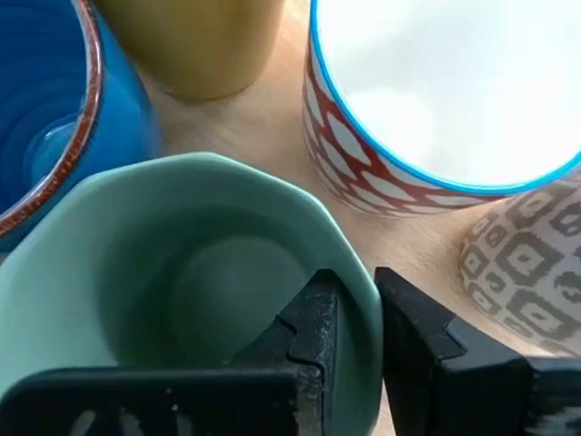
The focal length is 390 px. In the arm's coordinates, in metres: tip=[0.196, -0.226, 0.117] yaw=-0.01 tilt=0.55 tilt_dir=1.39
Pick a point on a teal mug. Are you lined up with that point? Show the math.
Teal mug: pixel (155, 273)
Going straight down, the gripper lands at: (357, 287)
Error right in the picture ≈ -0.062 m
Error up in the picture ≈ 0.003 m
Picture right, in the arm's axes = (cos(yaw), sin(yaw)) = (cos(-0.01), sin(-0.01)) = (1.000, -0.010)
Picture up, in the arm's axes = (-sin(yaw), cos(yaw)) = (0.010, 1.000)
Move = error right × picture right + error up × picture up = -0.062 × (1.000, -0.010) + 0.003 × (0.010, 1.000) = (-0.062, 0.004) m
Goal = tip + move = (0.196, -0.226) + (-0.062, 0.004) = (0.134, -0.222) m
Distance to move = √((-0.062)² + 0.004²) = 0.062 m
Lined up (within 0.02 m)? 0.062 ≥ 0.02, so no
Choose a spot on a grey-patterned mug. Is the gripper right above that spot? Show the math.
Grey-patterned mug: pixel (580, 258)
Going straight down, the gripper lands at: (357, 287)
Error right in the picture ≈ 0.061 m
Error up in the picture ≈ 0.008 m
Picture right, in the arm's axes = (cos(yaw), sin(yaw)) = (cos(-0.01), sin(-0.01)) = (1.000, -0.010)
Picture up, in the arm's axes = (-sin(yaw), cos(yaw)) = (0.010, 1.000)
Move = error right × picture right + error up × picture up = 0.061 × (1.000, -0.010) + 0.008 × (0.010, 1.000) = (0.061, 0.007) m
Goal = tip + move = (0.196, -0.226) + (0.061, 0.007) = (0.257, -0.219) m
Distance to move = √(0.061² + 0.007²) = 0.061 m
Lined up (within 0.02 m)? 0.061 ≥ 0.02, so no
